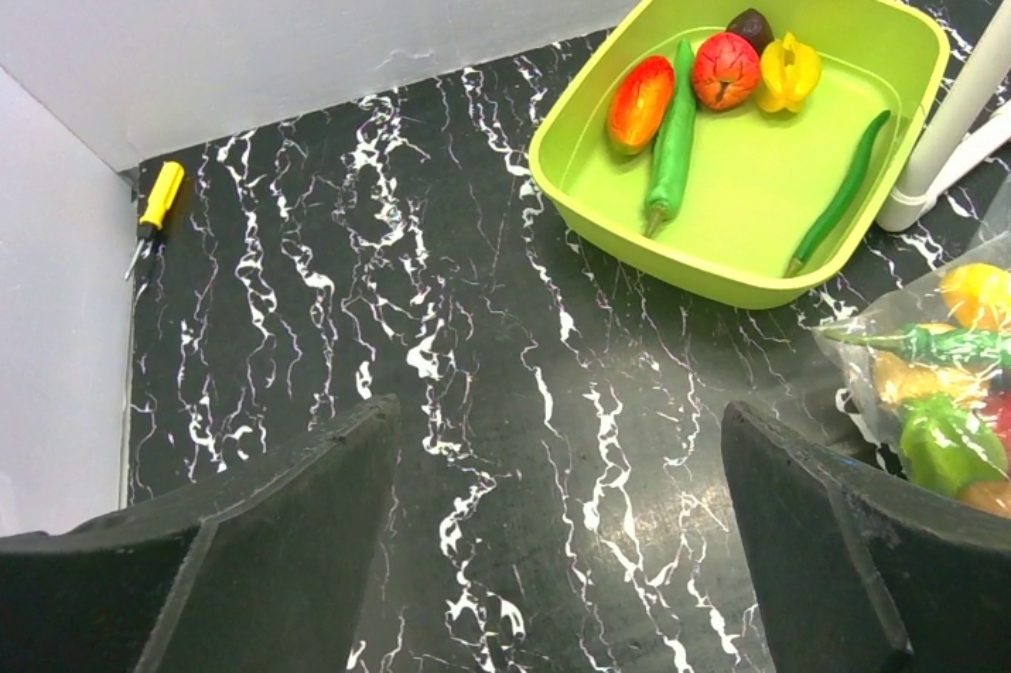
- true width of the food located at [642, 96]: 5.0 cm
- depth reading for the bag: 38.0 cm
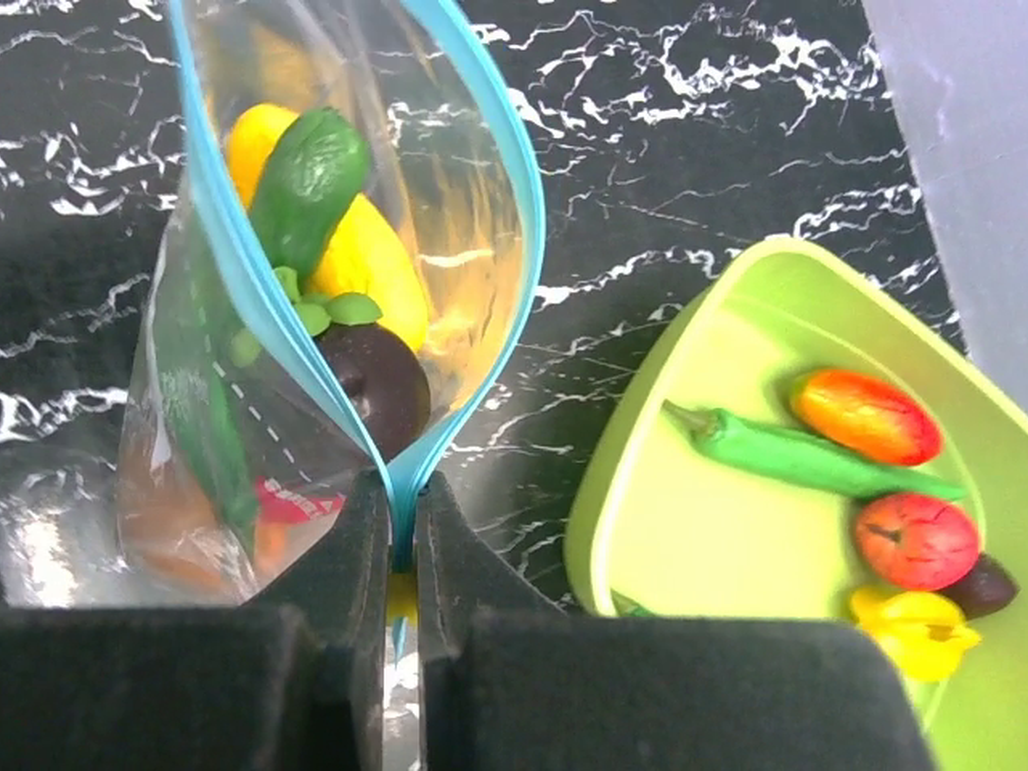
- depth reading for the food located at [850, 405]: 45.3 cm
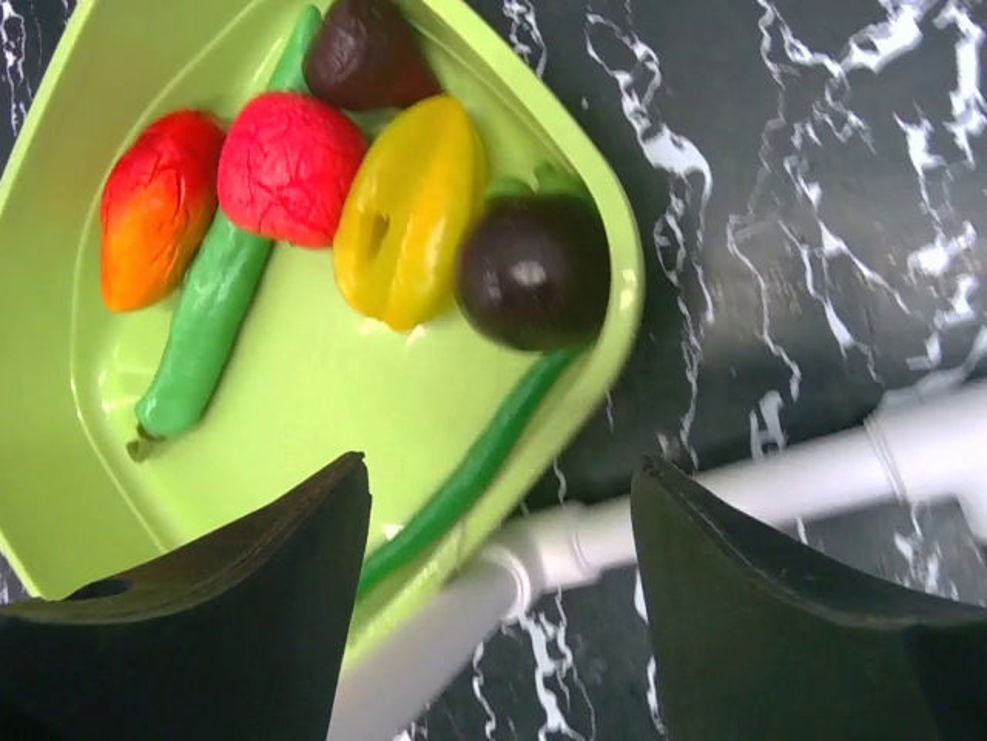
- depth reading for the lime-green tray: 34.7 cm
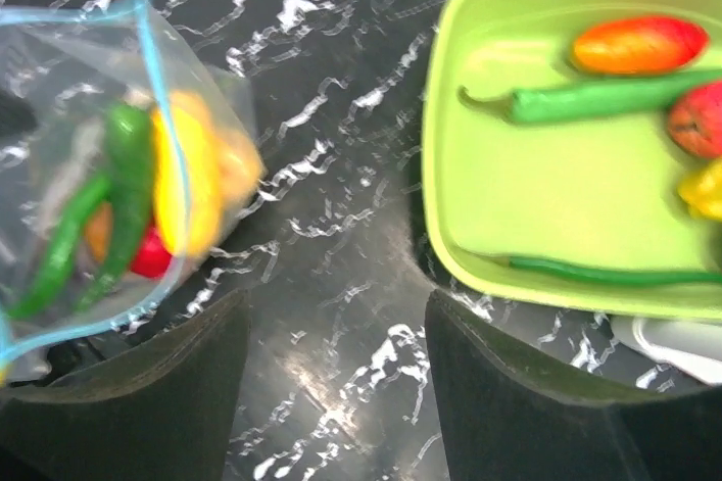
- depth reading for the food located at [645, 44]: 37.6 cm
